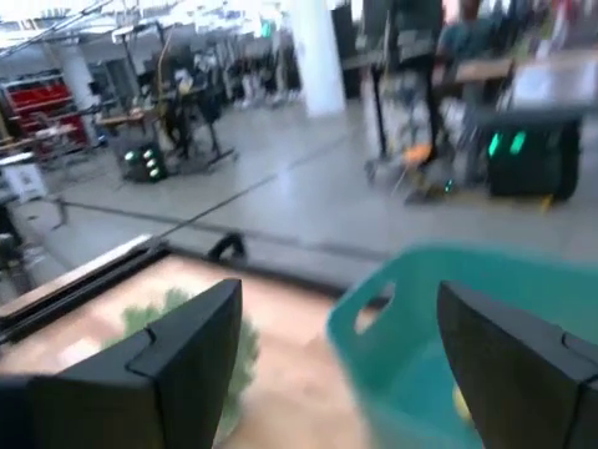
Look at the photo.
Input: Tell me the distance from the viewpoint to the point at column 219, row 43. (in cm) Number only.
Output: 598.9
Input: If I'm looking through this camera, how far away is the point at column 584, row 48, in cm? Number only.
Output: 230.9
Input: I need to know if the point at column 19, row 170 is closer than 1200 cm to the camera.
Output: Yes
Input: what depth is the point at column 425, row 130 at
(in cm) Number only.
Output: 372.7
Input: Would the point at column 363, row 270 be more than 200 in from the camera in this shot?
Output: No
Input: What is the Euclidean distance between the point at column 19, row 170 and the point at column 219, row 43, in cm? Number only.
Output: 326.9
